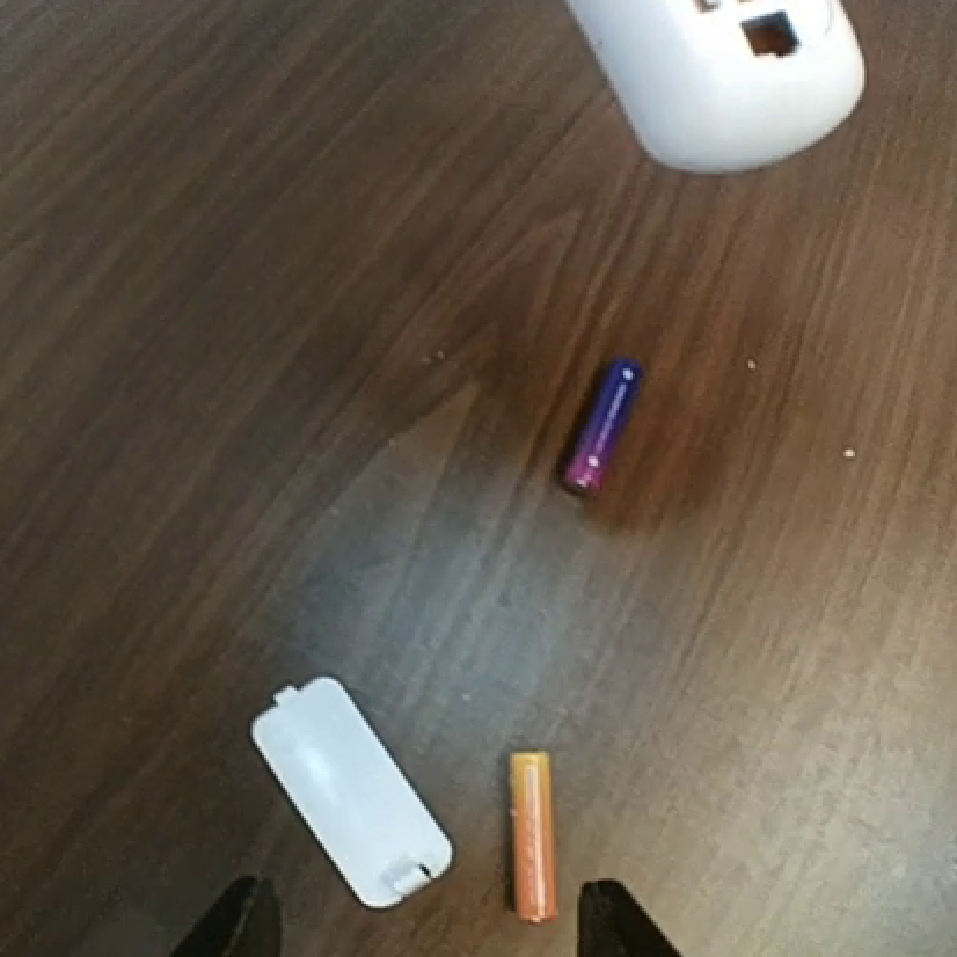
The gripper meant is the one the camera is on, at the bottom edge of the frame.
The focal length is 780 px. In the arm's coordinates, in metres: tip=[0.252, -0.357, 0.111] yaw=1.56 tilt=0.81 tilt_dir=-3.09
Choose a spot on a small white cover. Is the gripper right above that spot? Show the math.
Small white cover: at (348, 793)
Going straight down, the gripper lands at: (452, 865)
Gap right in the picture ≈ -0.026 m
Gap up in the picture ≈ 0.019 m
Picture right, in the arm's axes = (cos(yaw), sin(yaw)) = (cos(1.56), sin(1.56)) = (0.011, 1.000)
Picture up, in the arm's axes = (-sin(yaw), cos(yaw)) = (-1.000, 0.011)
Move = gap right · picture right + gap up · picture up = -0.026 · (0.011, 1.000) + 0.019 · (-1.000, 0.011) = (-0.019, -0.026) m
Target = tip + move = (0.252, -0.357) + (-0.019, -0.026) = (0.233, -0.383) m
Distance to move = √((-0.019)² + (-0.026)²) = 0.032 m
Lined up (within 0.02 m)? 0.032 ≥ 0.02, so no
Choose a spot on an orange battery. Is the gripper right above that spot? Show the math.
Orange battery: at (531, 833)
Going straight down, the gripper lands at: (452, 865)
Gap right in the picture ≈ 0.020 m
Gap up in the picture ≈ 0.008 m
Picture right, in the arm's axes = (cos(yaw), sin(yaw)) = (cos(1.56), sin(1.56)) = (0.011, 1.000)
Picture up, in the arm's axes = (-sin(yaw), cos(yaw)) = (-1.000, 0.011)
Move = gap right · picture right + gap up · picture up = 0.020 · (0.011, 1.000) + 0.008 · (-1.000, 0.011) = (-0.008, 0.020) m
Target = tip + move = (0.252, -0.357) + (-0.008, 0.020) = (0.244, -0.337) m
Distance to move = √((-0.008)² + 0.020²) = 0.022 m
Lined up (within 0.02 m)? 0.022 ≥ 0.02, so no
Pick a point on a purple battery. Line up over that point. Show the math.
Purple battery: at (601, 425)
Going straight down, the gripper lands at: (452, 865)
Gap right in the picture ≈ 0.045 m
Gap up in the picture ≈ 0.119 m
Picture right, in the arm's axes = (cos(yaw), sin(yaw)) = (cos(1.56), sin(1.56)) = (0.011, 1.000)
Picture up, in the arm's axes = (-sin(yaw), cos(yaw)) = (-1.000, 0.011)
Move = gap right · picture right + gap up · picture up = 0.045 · (0.011, 1.000) + 0.119 · (-1.000, 0.011) = (-0.119, 0.046) m
Target = tip + move = (0.252, -0.357) + (-0.119, 0.046) = (0.133, -0.311) m
Distance to move = √((-0.119)² + 0.046²) = 0.128 m
Already lined up (within 0.02 m)? 0.128 ≥ 0.02, so no
